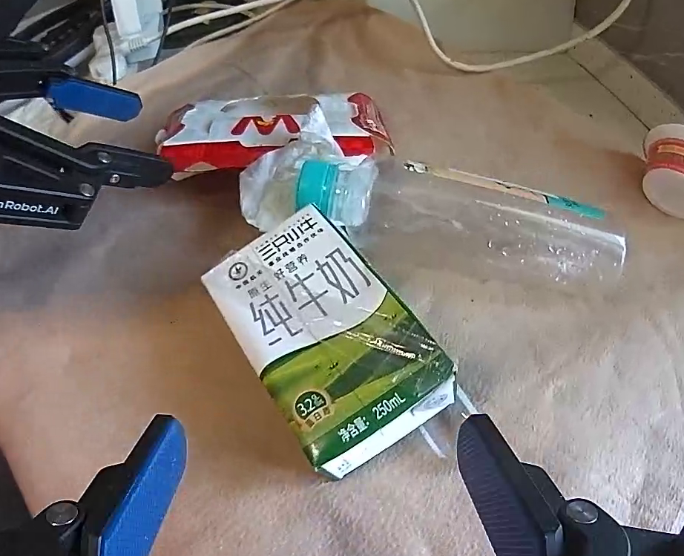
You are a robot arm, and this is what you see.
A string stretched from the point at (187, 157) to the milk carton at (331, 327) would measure 15.5cm.
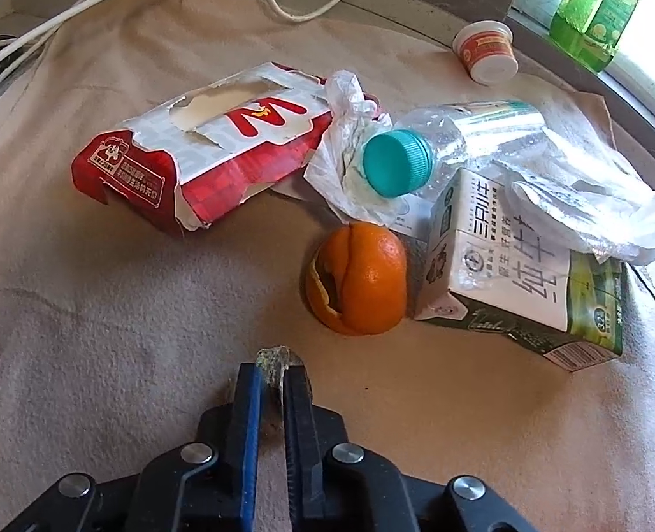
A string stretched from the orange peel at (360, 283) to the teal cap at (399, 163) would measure 6.6cm.
